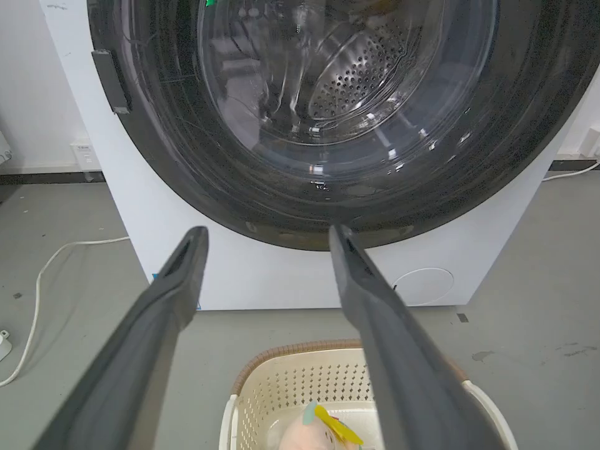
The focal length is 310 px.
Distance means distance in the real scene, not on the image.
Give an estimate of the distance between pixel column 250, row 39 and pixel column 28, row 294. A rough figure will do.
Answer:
75 centimeters
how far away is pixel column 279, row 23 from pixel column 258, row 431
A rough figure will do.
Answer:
52 centimeters
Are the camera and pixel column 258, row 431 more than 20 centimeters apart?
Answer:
Yes
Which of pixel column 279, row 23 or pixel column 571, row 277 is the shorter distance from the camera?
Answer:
Pixel column 279, row 23
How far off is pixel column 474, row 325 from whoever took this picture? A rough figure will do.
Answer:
63 centimeters
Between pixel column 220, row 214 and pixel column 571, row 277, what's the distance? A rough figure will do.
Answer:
81 centimeters
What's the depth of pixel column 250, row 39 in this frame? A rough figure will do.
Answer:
33 centimeters
